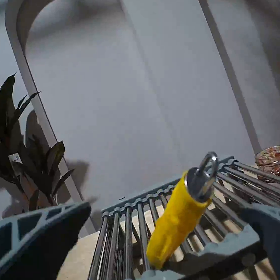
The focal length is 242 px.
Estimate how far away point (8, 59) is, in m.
1.440
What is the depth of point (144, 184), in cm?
180.1
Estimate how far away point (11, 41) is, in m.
1.469
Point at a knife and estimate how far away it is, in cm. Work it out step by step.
Position in the image: (175, 221)
Edge pixels: (167, 201), (199, 220)
Apparent size = √((199 - 167)² + (220 - 201)²) = 37 px
Actual size ≈ 1.8 cm
Distance = focal length · actual size / apparent size = 242 · 1.8 / 37 = 11.8 cm
